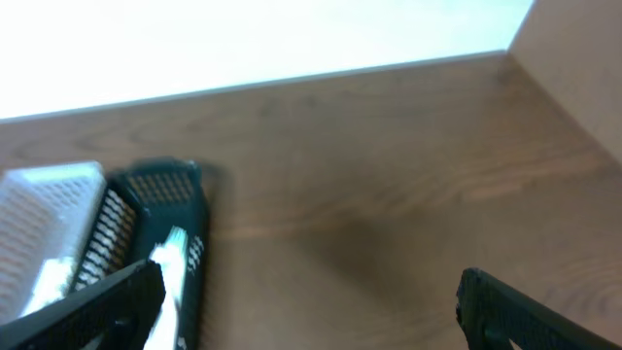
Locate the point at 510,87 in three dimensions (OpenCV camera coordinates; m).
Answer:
(0.397, -0.168, 0.612)

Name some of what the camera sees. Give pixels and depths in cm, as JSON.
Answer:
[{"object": "white container", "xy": [49, 228], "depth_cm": 45.4}, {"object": "black container", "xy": [147, 229], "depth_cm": 44.6}]

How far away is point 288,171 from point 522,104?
1.494ft

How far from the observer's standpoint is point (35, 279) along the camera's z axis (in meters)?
0.415

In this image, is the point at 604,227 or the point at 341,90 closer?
the point at 604,227

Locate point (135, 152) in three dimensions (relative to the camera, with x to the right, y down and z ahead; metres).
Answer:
(-0.303, -0.038, 0.552)

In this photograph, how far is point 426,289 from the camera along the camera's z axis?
0.391 m

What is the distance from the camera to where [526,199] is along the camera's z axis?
461 mm

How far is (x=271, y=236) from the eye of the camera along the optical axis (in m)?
0.443

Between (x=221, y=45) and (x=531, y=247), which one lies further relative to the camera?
(x=221, y=45)

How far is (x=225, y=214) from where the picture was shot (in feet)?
1.533

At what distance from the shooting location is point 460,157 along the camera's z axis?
0.513 meters

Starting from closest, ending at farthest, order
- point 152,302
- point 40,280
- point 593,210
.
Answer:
point 152,302, point 40,280, point 593,210

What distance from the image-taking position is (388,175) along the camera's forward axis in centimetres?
49.9

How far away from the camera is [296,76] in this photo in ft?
2.173

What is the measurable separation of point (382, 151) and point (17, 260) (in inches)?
21.28

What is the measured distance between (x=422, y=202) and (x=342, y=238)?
0.133m

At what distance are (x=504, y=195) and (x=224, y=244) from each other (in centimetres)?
41.7
